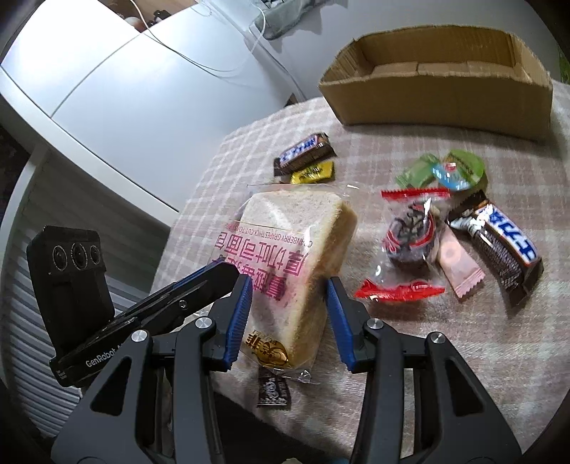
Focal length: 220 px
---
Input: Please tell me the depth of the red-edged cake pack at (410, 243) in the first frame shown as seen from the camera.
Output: about 11.1 centimeters
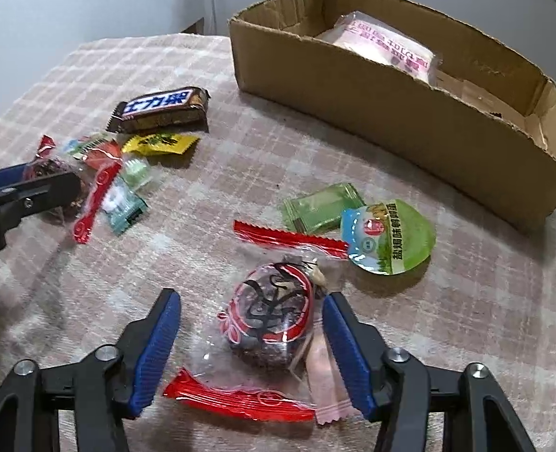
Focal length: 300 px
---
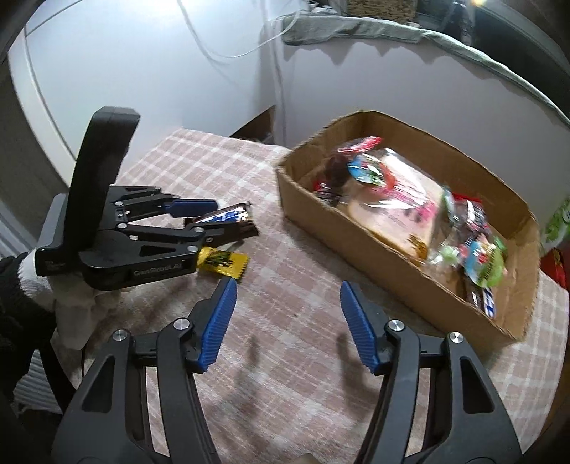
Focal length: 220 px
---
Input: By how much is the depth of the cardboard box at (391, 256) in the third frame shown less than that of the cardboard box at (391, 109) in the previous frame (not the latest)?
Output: 2.5 centimeters
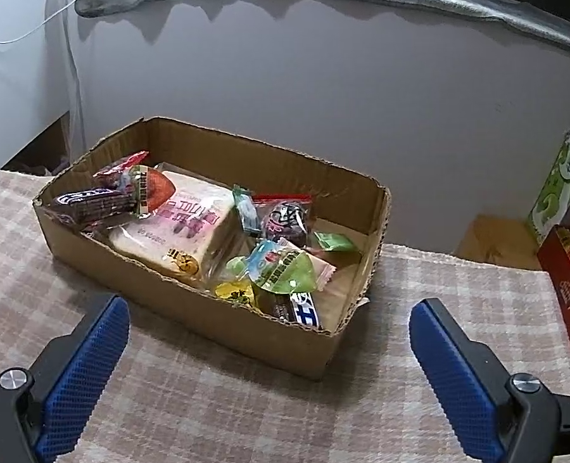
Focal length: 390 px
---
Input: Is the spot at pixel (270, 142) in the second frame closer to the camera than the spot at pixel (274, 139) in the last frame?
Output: yep
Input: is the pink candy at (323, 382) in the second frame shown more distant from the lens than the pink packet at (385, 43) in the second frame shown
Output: nope
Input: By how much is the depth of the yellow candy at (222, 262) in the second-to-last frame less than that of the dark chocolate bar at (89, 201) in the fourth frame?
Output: 5.7 centimeters
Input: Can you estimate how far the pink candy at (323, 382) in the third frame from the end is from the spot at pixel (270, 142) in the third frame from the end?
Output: about 14.5 centimeters
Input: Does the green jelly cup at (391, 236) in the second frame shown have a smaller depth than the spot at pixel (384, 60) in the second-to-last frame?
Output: yep
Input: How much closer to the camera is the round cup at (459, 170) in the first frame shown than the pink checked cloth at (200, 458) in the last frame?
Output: 8.7 centimeters
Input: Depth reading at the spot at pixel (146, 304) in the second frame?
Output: about 13.1 centimeters
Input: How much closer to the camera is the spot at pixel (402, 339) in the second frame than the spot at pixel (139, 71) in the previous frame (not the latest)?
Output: 15.2 centimeters
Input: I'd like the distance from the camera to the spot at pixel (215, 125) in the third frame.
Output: about 53.1 centimeters
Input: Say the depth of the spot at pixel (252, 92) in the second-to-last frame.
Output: about 58.5 centimeters
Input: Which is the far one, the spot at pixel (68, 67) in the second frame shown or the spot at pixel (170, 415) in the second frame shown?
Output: the spot at pixel (68, 67) in the second frame shown
